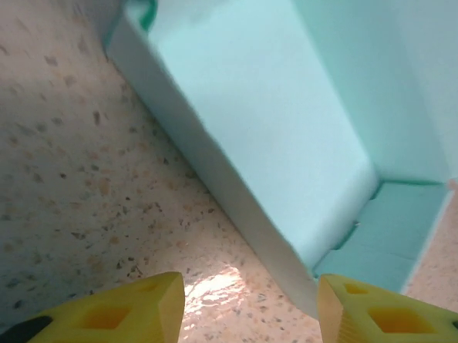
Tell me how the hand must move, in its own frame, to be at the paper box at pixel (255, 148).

Right 0.1 inches / up 0.8 inches / forward 2.6 inches

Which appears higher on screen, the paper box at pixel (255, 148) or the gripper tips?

The paper box at pixel (255, 148)

